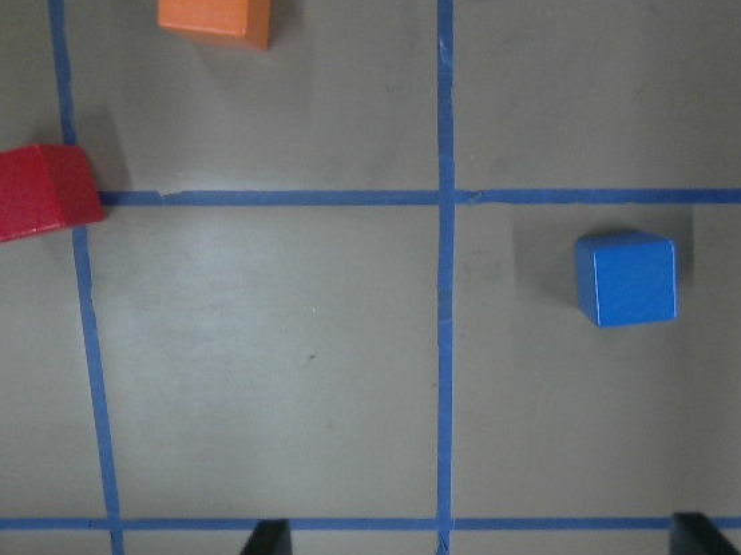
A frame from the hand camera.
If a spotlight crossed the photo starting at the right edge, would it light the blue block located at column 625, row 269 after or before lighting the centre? before
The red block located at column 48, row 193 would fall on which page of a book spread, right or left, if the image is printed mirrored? right
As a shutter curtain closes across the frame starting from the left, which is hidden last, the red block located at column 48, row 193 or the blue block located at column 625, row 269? the blue block
